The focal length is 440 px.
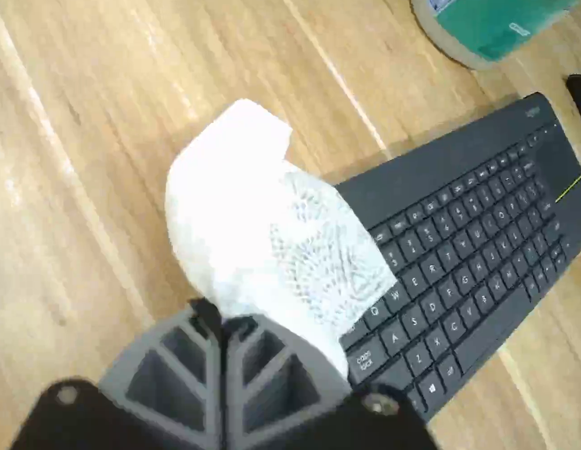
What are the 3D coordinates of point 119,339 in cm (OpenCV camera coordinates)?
(-7.5, 5.3, 18.8)

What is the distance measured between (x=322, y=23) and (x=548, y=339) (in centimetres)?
29.3

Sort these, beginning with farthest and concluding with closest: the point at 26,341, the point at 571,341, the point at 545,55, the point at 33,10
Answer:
the point at 545,55, the point at 571,341, the point at 33,10, the point at 26,341

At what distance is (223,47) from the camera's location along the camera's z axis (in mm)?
268

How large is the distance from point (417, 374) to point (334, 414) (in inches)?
7.38

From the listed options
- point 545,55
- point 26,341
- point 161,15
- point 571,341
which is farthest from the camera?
point 545,55

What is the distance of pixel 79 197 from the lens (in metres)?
0.197

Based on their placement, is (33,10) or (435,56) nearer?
(33,10)

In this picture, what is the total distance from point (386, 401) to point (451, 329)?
0.673 feet

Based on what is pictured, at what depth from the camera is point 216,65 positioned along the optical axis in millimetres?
261

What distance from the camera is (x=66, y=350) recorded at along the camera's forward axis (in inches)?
6.93

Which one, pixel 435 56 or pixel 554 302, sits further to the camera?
pixel 435 56

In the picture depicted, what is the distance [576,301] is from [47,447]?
0.418 meters

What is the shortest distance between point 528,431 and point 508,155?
0.657 feet

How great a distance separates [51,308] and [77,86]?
0.116 metres

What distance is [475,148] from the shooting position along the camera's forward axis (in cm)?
32.7

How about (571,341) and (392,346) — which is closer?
(392,346)

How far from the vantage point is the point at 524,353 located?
317mm

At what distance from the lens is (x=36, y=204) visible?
7.32 inches

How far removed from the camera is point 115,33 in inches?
9.16

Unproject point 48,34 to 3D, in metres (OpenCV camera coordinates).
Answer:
(-0.130, -0.104, 0.212)

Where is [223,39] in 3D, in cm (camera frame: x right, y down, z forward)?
(-4.1, -12.0, 27.1)

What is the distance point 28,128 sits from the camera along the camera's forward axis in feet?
0.635
